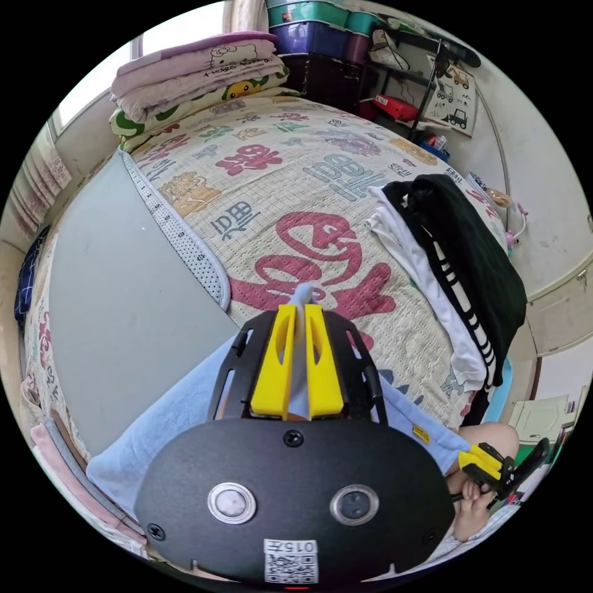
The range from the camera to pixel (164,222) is 24.0 cm.
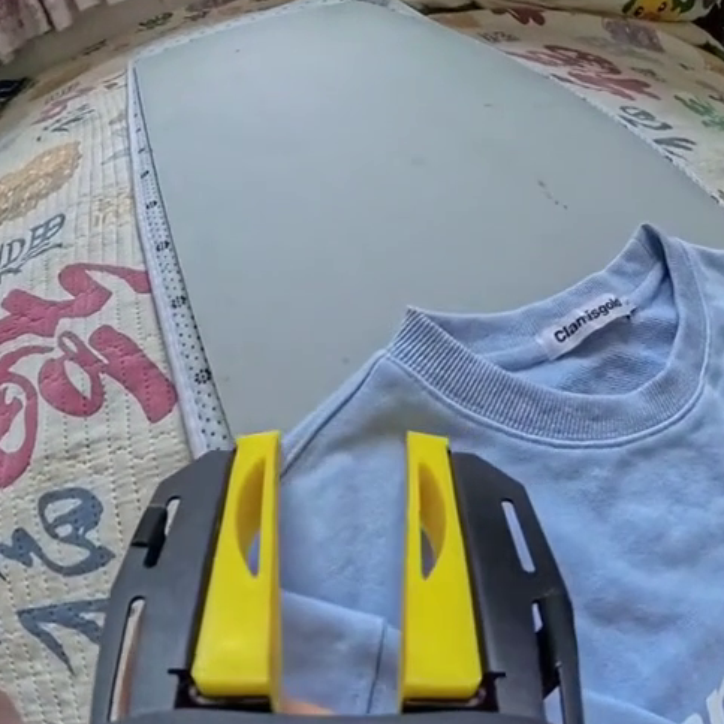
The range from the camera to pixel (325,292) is 24.7 cm.
